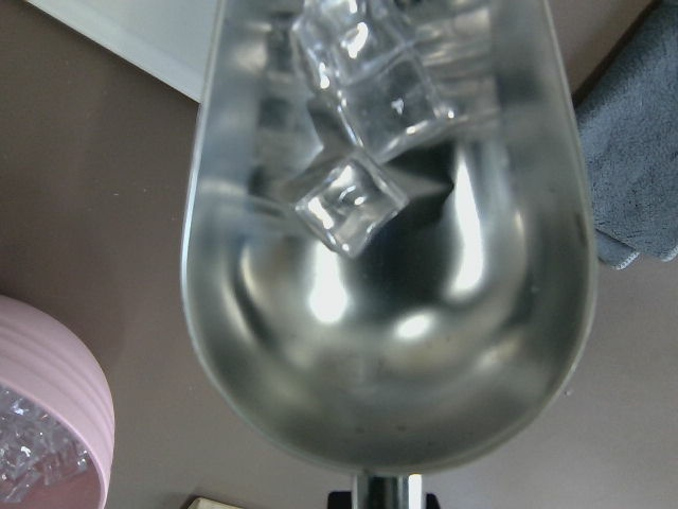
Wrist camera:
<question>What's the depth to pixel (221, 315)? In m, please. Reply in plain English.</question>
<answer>Pixel (221, 315) sits 0.124 m from the camera.</answer>
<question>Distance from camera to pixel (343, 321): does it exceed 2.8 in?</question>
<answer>Yes.</answer>
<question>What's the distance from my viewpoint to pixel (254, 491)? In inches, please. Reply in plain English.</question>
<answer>Pixel (254, 491) appears at a camera distance of 17.8 in.</answer>
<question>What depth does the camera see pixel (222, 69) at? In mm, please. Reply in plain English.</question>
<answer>In this image, the depth of pixel (222, 69) is roughly 148 mm.</answer>
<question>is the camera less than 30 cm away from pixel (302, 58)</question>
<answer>Yes.</answer>
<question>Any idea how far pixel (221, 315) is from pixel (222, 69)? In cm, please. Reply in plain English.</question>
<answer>The distance separating pixel (221, 315) and pixel (222, 69) is roughly 7.5 cm.</answer>
